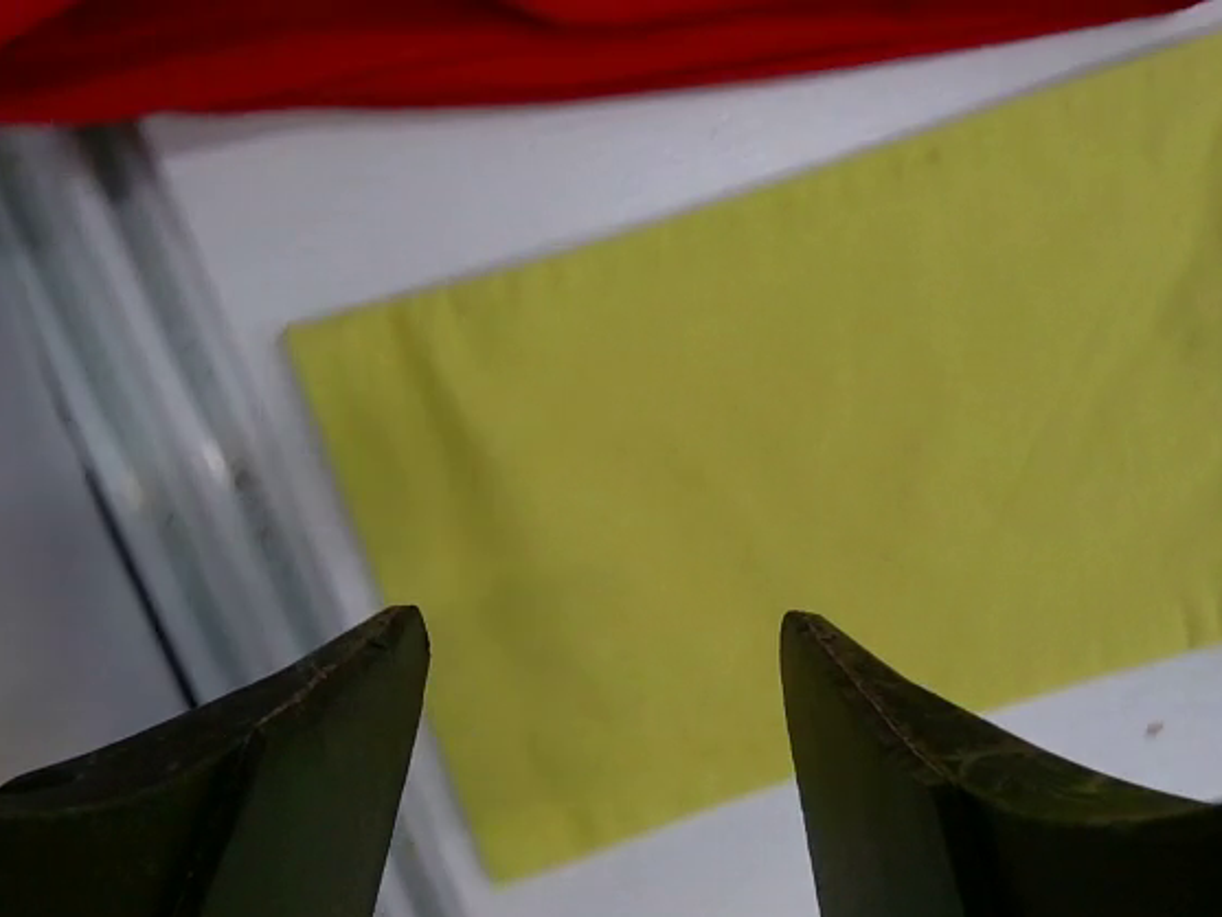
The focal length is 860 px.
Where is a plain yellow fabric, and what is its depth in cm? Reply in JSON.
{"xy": [981, 393], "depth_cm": 27.9}
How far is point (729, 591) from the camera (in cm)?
27.8
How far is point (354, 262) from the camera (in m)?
0.245
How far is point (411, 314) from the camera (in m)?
0.249
